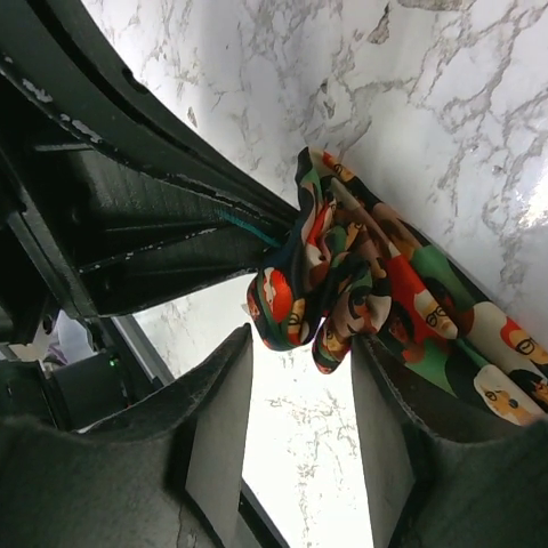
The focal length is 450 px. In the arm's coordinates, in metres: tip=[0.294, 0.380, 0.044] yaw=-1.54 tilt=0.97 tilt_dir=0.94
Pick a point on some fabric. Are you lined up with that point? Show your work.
Fabric: at (353, 267)
Going straight down, the gripper lands at: (301, 337)
Error right in the picture ≈ 0.012 m
Error up in the picture ≈ 0.025 m
Picture right, in the arm's axes = (cos(yaw), sin(yaw)) = (cos(-1.54), sin(-1.54)) = (0.031, -1.000)
Picture up, in the arm's axes = (-sin(yaw), cos(yaw)) = (1.000, 0.031)
Move = error right × picture right + error up × picture up = 0.012 × (0.031, -1.000) + 0.025 × (1.000, 0.031) = (0.025, -0.011) m
New position = tip + move = (0.294, 0.380) + (0.025, -0.011) = (0.319, 0.369) m
Distance to move = √(0.025² + (-0.011)²) = 0.027 m
Lined up (within 0.02 m)? 0.027 ≥ 0.02, so no
